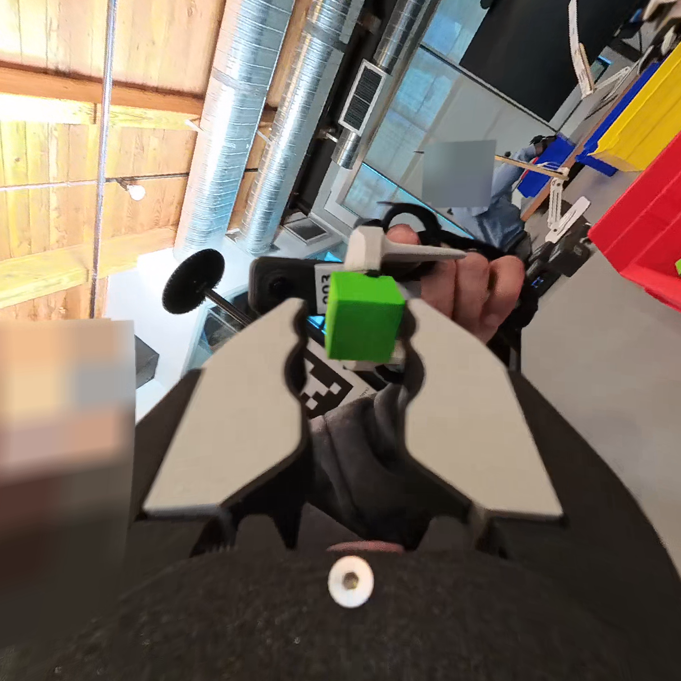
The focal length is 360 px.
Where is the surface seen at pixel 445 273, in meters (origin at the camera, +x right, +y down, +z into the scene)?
(0.065, -0.041, 0.218)

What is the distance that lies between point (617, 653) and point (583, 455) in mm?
34

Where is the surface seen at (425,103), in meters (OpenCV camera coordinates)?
(1.107, -3.055, 4.552)

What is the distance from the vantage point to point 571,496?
6.3 centimetres

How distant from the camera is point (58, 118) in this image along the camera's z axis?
210.9cm

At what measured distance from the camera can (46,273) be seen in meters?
2.798

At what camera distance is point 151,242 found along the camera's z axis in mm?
3517

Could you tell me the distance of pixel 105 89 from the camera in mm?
2041

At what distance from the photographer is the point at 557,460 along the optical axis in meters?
0.069

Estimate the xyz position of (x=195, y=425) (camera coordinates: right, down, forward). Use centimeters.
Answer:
(-3.0, 1.8, 7.9)

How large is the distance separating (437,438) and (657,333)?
0.392 meters

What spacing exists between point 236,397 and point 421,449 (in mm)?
43

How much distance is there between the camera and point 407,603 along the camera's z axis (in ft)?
0.157

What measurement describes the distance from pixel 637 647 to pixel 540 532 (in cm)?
1.6

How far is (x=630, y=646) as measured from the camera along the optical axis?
4.6 centimetres

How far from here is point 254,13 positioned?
2278 millimetres

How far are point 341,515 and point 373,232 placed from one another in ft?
1.087
